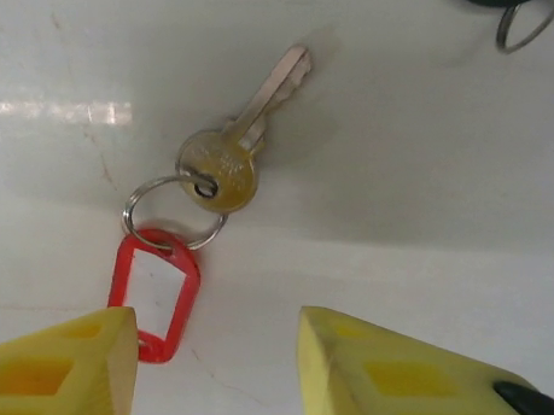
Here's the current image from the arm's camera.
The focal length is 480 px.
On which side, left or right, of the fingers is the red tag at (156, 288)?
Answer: left
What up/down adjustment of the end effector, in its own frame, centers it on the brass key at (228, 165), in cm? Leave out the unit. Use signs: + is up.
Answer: 2.8
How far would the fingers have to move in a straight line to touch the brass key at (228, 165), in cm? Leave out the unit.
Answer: 3.3
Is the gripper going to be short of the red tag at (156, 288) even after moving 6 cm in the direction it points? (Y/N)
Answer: N
